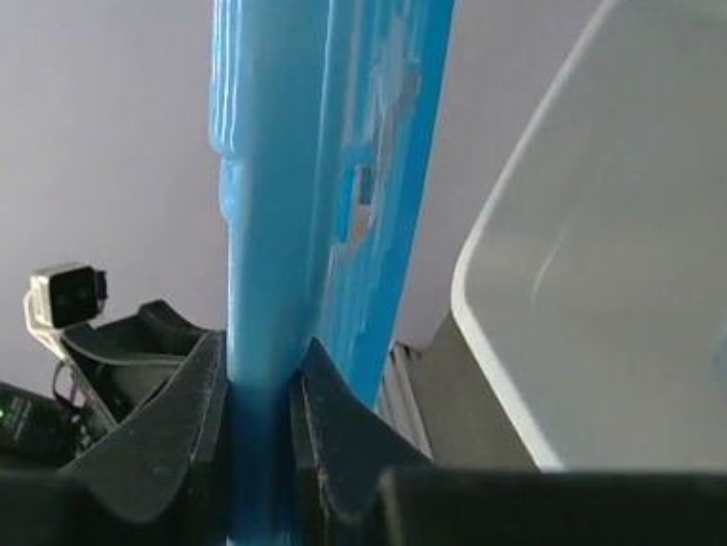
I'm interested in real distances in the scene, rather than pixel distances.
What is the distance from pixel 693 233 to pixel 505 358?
0.538ft

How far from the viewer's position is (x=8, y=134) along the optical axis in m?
0.75

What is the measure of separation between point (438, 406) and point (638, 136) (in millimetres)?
445

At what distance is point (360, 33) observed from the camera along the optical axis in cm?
10.1

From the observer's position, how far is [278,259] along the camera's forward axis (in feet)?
0.34

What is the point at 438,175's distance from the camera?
85.1 cm

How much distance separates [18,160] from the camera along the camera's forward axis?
76.4cm

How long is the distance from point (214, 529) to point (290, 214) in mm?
43

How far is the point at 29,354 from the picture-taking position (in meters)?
0.88

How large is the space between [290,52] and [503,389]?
0.32m

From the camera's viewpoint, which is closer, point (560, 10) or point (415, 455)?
point (415, 455)

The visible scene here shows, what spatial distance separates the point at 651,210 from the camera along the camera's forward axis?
1.558ft

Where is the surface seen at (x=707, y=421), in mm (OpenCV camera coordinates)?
(211, 92, 492)

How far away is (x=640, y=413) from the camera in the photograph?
44.0 centimetres

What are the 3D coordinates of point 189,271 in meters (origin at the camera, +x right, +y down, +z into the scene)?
(-0.203, -0.002, 0.855)

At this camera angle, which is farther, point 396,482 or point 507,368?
point 507,368

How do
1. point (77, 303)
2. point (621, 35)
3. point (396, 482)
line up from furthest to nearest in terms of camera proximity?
point (77, 303), point (621, 35), point (396, 482)

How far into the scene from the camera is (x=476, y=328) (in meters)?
0.43

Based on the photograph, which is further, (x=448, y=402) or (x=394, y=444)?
(x=448, y=402)

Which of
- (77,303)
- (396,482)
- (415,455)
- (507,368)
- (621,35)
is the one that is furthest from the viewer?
(77,303)

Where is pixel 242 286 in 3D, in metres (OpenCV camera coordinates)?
(-0.017, 0.002, 0.105)

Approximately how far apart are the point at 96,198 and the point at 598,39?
1.848 feet

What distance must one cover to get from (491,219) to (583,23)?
0.41 meters
